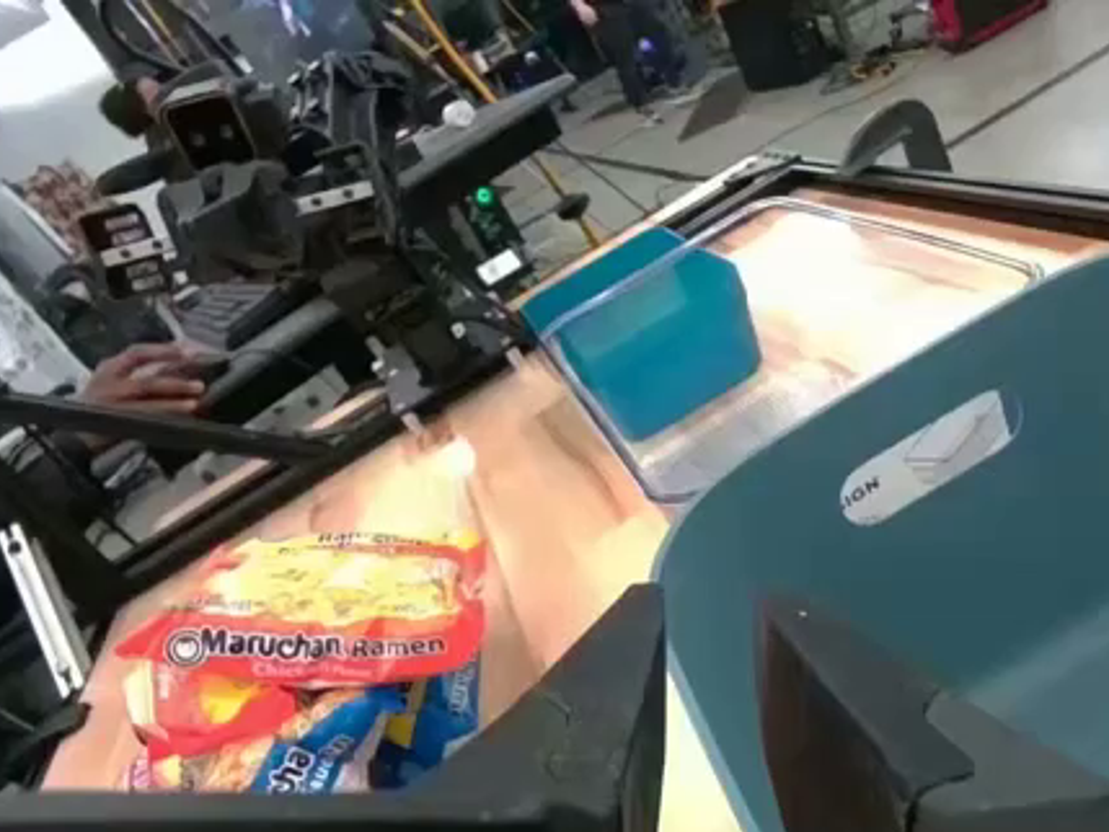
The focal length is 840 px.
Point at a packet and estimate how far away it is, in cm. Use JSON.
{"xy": [337, 608], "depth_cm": 32.3}
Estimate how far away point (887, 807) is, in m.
0.06
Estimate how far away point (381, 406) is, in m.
0.76
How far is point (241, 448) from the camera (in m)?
0.71
